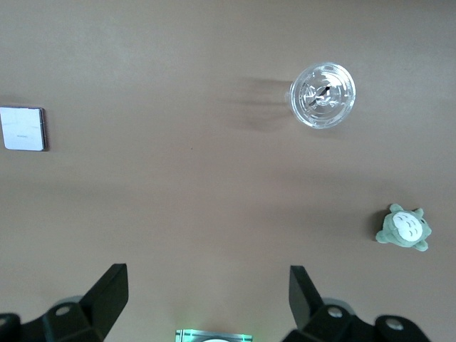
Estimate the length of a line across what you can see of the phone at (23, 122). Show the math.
True size ~ 8.6 cm
Endpoints: (23, 107), (23, 149)
Size in pixels = 149 - 107 = 42 px
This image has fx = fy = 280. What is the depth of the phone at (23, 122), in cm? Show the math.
Depth = focal length * true size / size in pixels = 280 * 8.6 / 42 = 57.3 cm
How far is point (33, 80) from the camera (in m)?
0.54
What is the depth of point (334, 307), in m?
0.10
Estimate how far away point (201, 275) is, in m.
0.66
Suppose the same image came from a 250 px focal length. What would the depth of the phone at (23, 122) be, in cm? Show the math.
Depth = focal length * true size / size in pixels = 250 * 8.6 / 42 = 51.2 cm
